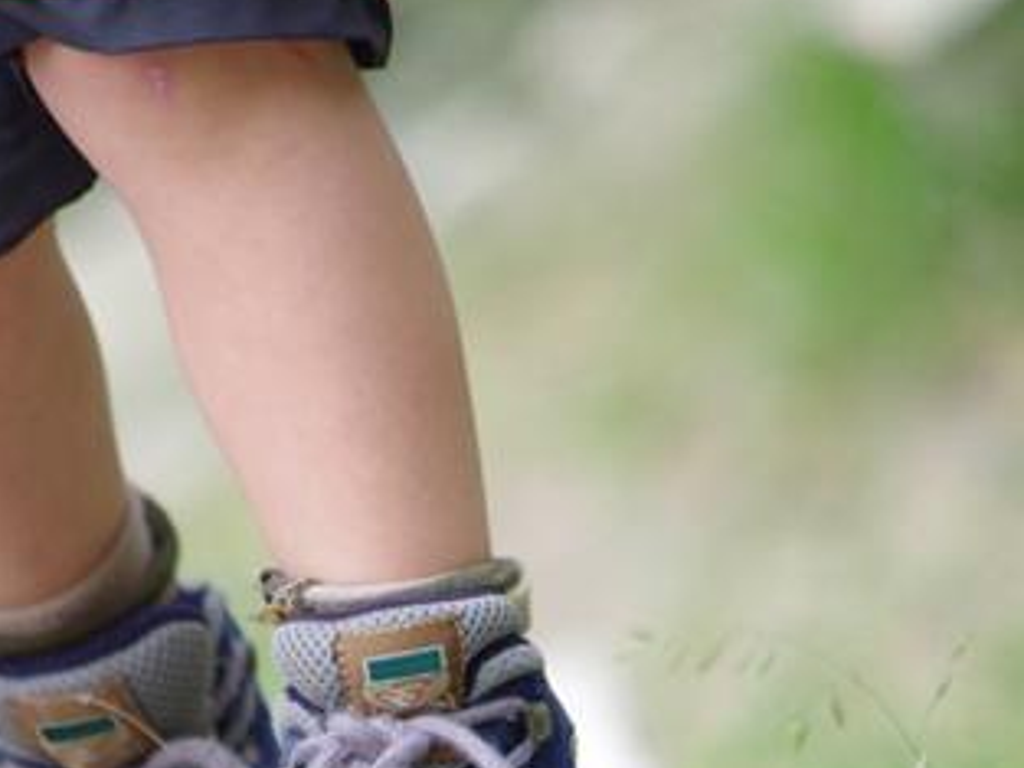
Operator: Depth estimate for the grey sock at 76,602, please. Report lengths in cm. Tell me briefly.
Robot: The depth is 127.7 cm.
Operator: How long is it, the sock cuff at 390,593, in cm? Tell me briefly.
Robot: My estimate is 6.3 cm.
